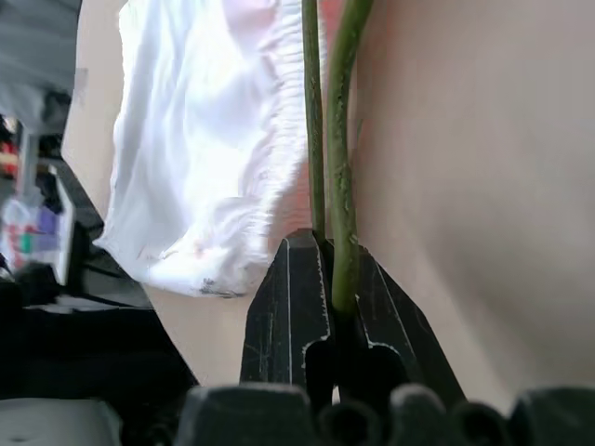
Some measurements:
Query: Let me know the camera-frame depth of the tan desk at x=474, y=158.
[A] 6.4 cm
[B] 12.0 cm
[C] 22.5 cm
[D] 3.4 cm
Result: [B]
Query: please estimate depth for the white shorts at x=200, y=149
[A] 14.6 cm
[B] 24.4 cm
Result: [B]
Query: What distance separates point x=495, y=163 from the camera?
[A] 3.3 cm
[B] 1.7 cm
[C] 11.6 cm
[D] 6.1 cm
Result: [C]
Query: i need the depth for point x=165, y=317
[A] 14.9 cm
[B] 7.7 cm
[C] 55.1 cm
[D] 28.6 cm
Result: [D]
